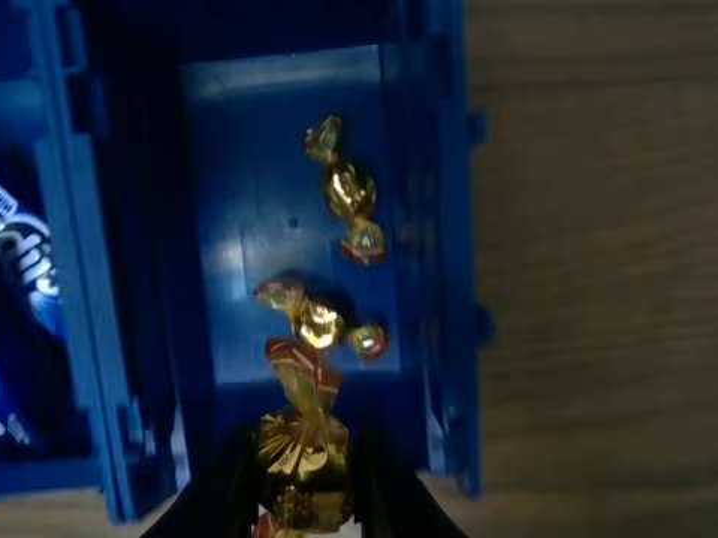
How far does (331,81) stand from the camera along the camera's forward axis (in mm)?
197

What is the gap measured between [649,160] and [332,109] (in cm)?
13.6

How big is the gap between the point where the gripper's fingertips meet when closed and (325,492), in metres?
0.02

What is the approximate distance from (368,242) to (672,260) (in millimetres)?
133

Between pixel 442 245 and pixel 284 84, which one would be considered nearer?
pixel 442 245

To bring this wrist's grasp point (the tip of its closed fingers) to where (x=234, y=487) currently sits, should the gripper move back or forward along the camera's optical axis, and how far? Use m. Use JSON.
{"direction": "back", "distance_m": 0.023}

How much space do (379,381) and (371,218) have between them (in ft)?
0.23

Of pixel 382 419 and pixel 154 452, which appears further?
pixel 382 419

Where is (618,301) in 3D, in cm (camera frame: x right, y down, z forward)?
(11.2, 1.4, 22.3)

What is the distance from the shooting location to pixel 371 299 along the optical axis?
8.27 inches

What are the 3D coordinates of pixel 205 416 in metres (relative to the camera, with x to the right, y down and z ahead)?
(-0.063, 0.060, 0.194)

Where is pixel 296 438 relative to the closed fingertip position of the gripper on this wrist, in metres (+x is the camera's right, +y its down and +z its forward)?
(-0.002, -0.002, -0.014)

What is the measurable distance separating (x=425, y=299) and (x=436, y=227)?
0.095 ft

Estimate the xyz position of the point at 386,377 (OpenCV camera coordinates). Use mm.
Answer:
(12, 47, 215)

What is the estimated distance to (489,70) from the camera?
0.678 feet

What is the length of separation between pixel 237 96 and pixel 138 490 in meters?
0.15

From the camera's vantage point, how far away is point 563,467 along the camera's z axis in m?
0.23

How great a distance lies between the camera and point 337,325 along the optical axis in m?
0.20

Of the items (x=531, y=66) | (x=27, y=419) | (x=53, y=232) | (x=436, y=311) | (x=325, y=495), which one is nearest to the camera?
(x=325, y=495)

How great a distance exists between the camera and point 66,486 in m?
0.18

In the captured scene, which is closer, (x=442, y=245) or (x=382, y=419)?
(x=442, y=245)

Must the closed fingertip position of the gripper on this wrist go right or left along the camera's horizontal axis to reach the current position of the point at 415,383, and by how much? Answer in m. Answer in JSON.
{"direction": "right", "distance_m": 0.029}

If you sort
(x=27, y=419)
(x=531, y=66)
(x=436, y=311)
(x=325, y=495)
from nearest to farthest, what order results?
1. (x=325, y=495)
2. (x=436, y=311)
3. (x=27, y=419)
4. (x=531, y=66)

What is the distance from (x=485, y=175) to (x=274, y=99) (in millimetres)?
93

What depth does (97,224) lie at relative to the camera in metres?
0.12

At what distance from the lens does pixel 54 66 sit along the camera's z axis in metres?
0.11

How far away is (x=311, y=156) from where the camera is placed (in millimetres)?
200
